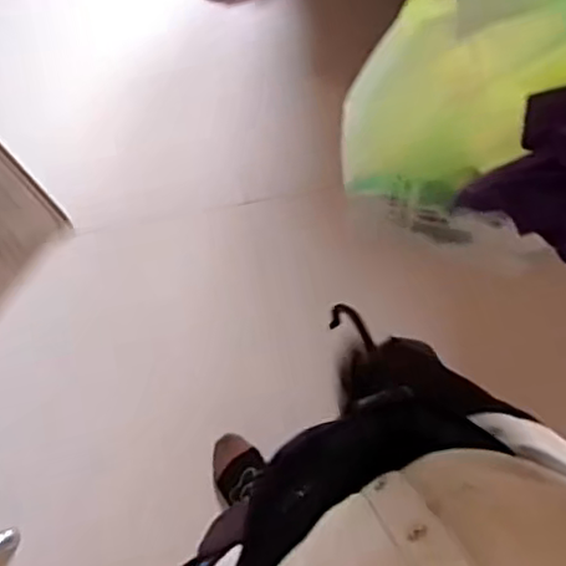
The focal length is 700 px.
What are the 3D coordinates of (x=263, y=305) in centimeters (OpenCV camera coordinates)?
(-4.6, 3.8, 148.3)

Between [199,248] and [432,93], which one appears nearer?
[432,93]

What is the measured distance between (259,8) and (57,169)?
0.54 meters

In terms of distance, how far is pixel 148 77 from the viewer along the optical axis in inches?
55.92

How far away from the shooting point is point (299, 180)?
143.5cm

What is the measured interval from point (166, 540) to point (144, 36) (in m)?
1.01

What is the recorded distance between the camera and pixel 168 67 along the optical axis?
4.642 ft

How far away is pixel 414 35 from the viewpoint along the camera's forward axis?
0.47 meters

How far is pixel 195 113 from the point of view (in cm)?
142.8

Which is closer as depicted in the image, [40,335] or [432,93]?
[432,93]

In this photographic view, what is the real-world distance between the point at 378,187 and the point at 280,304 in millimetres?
863

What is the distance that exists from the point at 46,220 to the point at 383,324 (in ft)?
3.71

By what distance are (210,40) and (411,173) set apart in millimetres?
949

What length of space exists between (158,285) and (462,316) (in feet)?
1.99

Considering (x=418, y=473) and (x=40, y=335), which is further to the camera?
(x=40, y=335)

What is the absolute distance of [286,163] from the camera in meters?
1.43

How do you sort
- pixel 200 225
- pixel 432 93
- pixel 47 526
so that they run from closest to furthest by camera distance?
pixel 432 93
pixel 47 526
pixel 200 225

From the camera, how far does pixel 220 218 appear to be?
1.47 metres

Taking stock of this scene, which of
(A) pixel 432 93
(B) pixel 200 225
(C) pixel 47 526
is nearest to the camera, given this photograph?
(A) pixel 432 93

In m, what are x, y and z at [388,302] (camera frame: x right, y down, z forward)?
(0.205, 0.030, 1.430)

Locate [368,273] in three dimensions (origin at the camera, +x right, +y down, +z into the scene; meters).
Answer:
(0.167, -0.029, 1.431)

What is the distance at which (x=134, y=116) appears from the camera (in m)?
1.42

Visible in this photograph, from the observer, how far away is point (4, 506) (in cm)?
129.2
